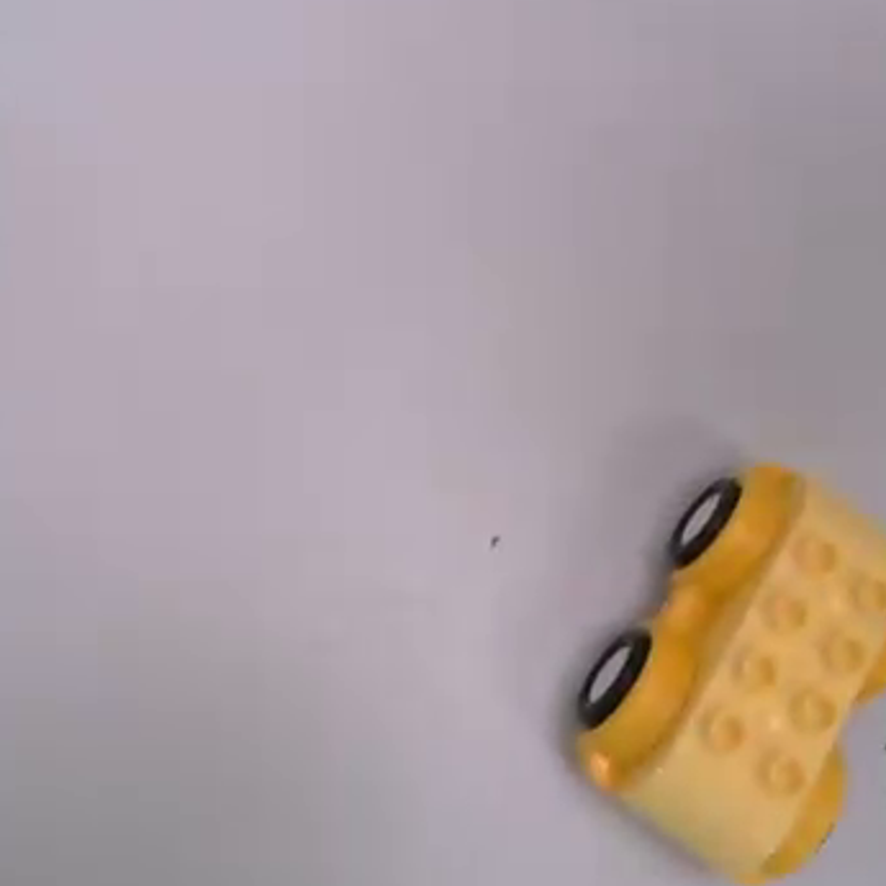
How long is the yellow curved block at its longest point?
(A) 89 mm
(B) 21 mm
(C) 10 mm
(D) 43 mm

A

